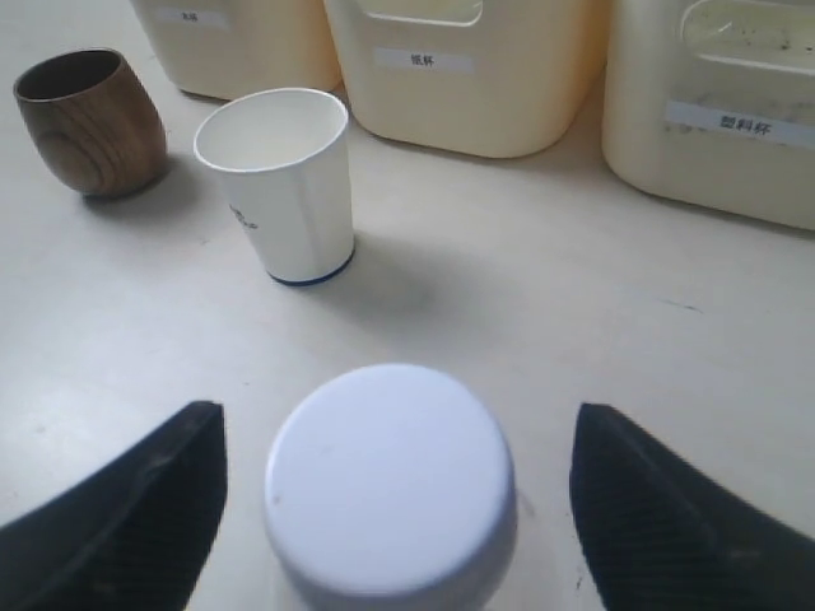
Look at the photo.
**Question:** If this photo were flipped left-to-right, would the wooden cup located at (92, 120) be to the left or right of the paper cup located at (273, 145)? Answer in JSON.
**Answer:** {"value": "right"}

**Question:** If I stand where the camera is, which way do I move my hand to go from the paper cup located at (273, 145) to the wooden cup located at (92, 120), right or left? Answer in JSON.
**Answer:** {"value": "left"}

